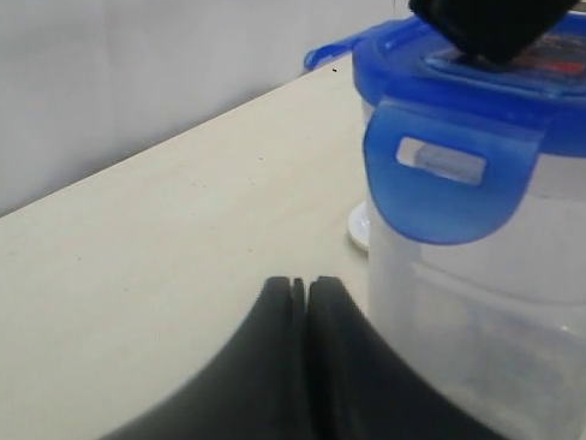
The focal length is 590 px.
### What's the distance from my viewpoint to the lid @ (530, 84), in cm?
About 12.0 cm

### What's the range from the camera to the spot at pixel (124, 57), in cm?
About 47.0 cm

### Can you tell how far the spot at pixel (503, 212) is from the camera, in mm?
About 109 mm

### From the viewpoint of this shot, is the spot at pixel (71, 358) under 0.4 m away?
Yep

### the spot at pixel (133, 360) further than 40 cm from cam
Nope

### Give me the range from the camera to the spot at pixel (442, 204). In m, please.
About 0.114 m

